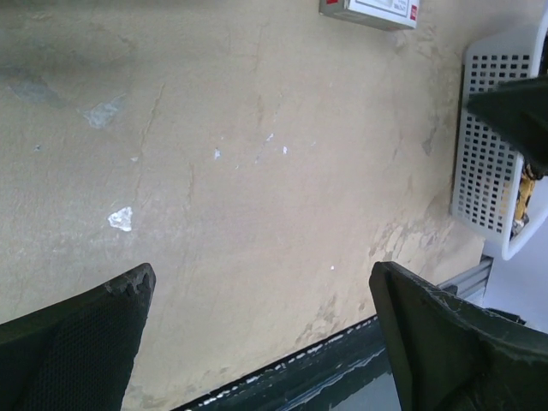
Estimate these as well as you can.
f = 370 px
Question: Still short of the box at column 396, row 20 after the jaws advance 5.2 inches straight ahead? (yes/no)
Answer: Yes

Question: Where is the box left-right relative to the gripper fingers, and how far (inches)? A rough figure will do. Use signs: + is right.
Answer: +4

